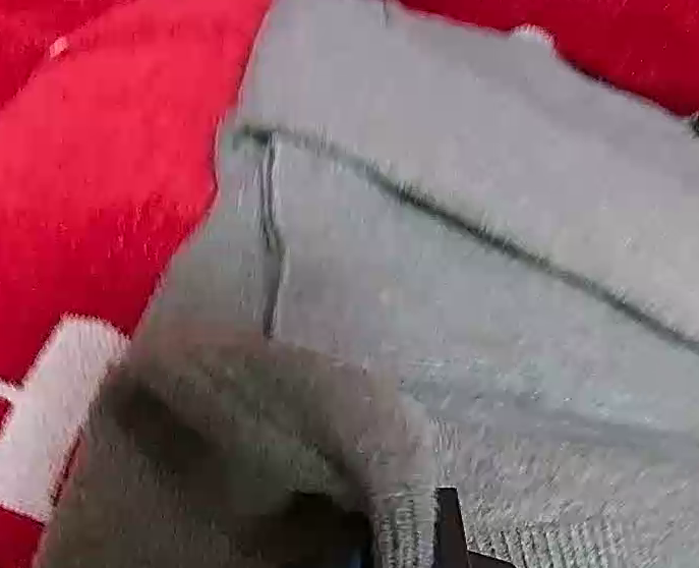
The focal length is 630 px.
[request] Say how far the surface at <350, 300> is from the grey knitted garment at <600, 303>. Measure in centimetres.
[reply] 8.9 cm
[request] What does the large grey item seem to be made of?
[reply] It seems to be made of soft fabric.
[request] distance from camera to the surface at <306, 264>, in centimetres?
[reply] 16.9 cm
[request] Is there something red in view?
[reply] Yes, there is red material in view.
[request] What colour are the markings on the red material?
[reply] White or pale pink
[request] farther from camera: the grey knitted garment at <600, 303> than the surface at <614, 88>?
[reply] no
